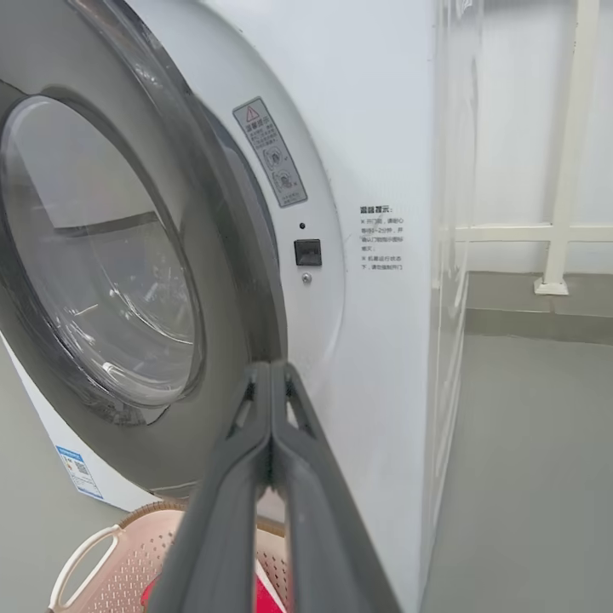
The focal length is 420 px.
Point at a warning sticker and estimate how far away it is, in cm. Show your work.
Position in the image: (271, 152)
Edge pixels: (246, 103), (297, 203)
Apparent span = sqrt((297 - 246)**2 + (203 - 103)**2) = 112 px
True span ~ 7.9 cm
Distance from the camera = focal length * true span / apparent span = 420 * 7.9 / 112 = 29.6 cm
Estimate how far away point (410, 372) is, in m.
0.31
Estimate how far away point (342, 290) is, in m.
0.32
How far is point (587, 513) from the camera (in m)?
0.55
